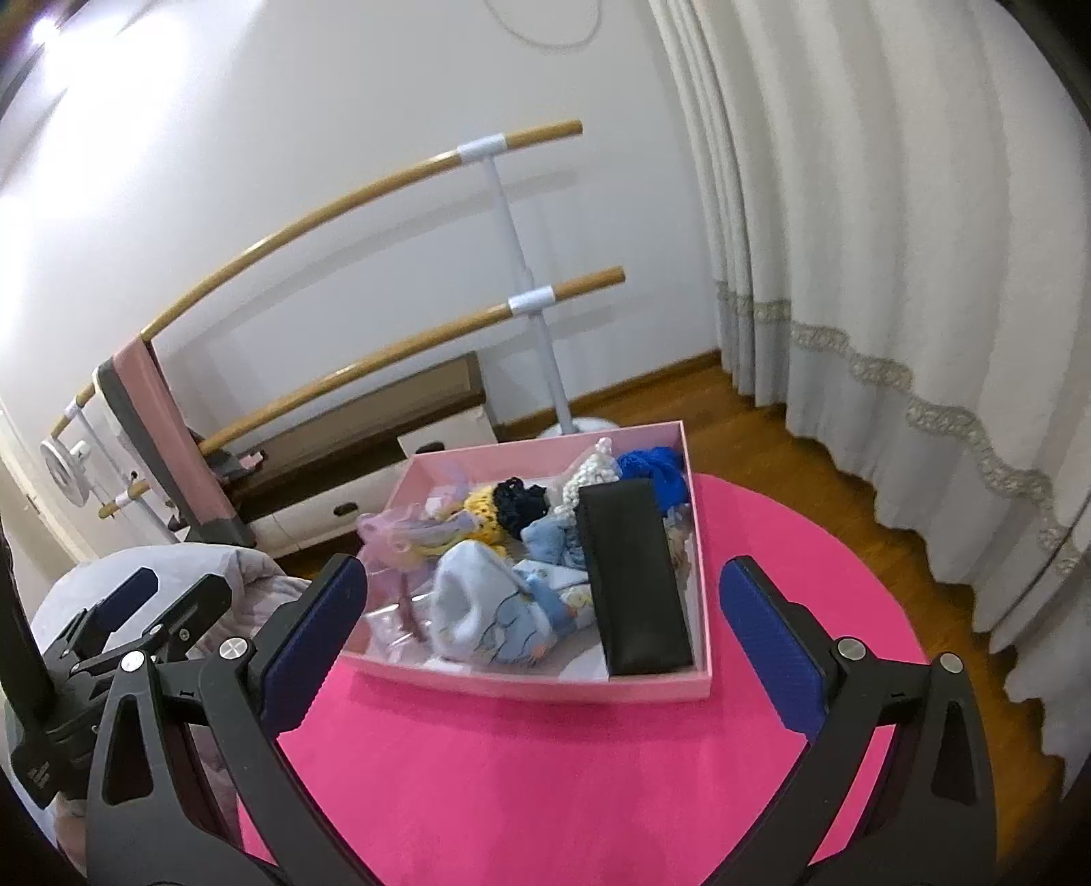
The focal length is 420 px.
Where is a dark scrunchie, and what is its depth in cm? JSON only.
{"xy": [522, 505], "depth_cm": 38.4}
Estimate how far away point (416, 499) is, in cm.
47.5
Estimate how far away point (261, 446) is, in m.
1.604
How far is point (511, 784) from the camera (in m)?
0.222
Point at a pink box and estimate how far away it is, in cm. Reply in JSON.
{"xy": [546, 682], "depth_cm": 24.1}
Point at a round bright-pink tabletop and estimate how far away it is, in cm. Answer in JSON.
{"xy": [546, 784], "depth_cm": 21.8}
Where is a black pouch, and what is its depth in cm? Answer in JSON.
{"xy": [635, 580], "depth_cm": 28.8}
